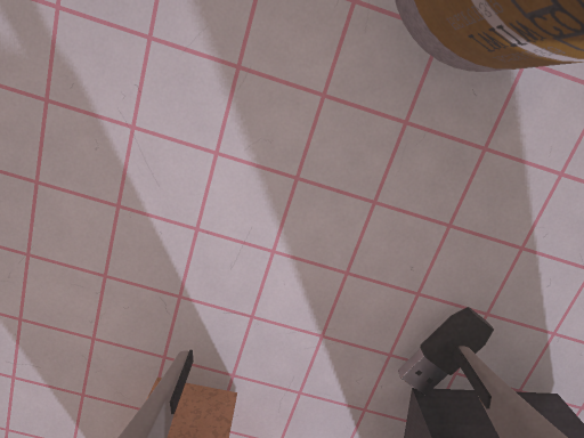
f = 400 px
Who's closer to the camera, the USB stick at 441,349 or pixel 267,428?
the USB stick at 441,349

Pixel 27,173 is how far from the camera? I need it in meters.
0.12 meters

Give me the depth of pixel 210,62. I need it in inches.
4 inches

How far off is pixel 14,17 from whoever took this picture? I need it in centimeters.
11 centimeters

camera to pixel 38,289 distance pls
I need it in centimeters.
14 centimeters

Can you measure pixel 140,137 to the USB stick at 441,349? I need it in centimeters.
12 centimeters

